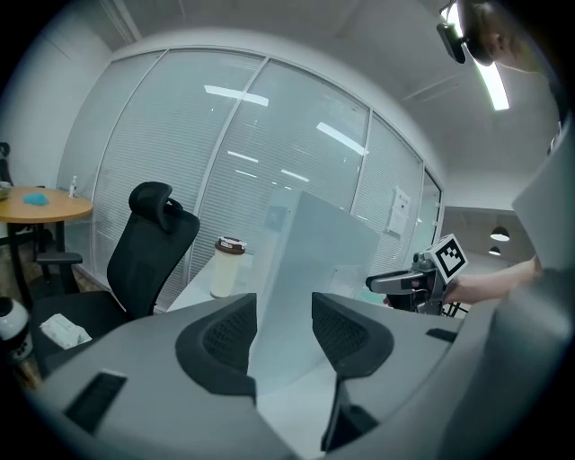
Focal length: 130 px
Which of the point at (237, 179) and the point at (370, 141) is at the greater distance from the camera?
the point at (370, 141)
How far is the point at (341, 149) away from the point at (252, 177) in centimetres?
about 76.3 centimeters
Now find how far the point at (237, 179) is from the point at (370, 141). (in centimetres)
about 126.0 centimeters
Give the depth of the point at (252, 177) relative to the camera. (in centimetres)
about 86.9 centimeters
Give me the depth of the point at (356, 179). (in centimetres)
about 106.5 centimeters
Is the point at (354, 151) at a shallower depth than the point at (246, 213)? Yes or no?
no
